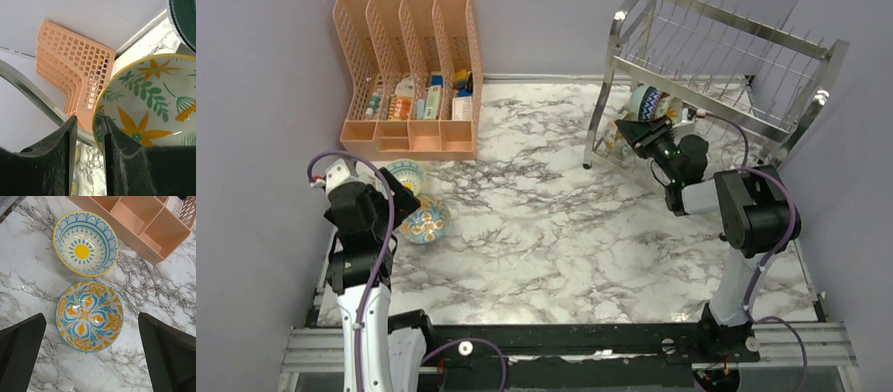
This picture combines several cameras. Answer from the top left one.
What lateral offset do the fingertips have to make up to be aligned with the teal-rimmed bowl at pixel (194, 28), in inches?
right: 3.0 in
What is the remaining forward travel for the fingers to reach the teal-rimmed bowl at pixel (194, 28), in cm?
2.6 cm
